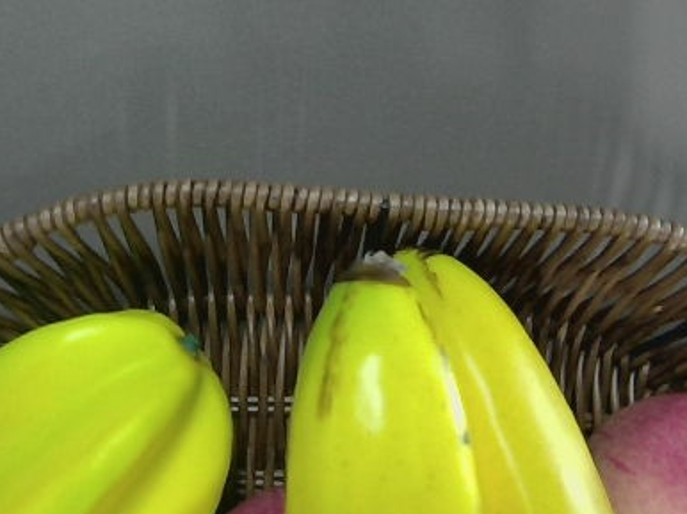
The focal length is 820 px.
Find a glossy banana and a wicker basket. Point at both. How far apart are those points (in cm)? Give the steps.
Glossy banana: pixel (440, 463), depth ≈ 13.1 cm
Wicker basket: pixel (638, 306), depth ≈ 23.6 cm
Gap across the image ≈ 7.4 cm
Depth gap = 23.6 - 13.1 = 10.5 cm
Distance = √(gap across the image² + depth gap²) = √(7.4² + 10.5²) = 12.8 cm
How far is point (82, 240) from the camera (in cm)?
21.6
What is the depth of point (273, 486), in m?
0.239
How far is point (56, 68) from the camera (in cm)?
24.9
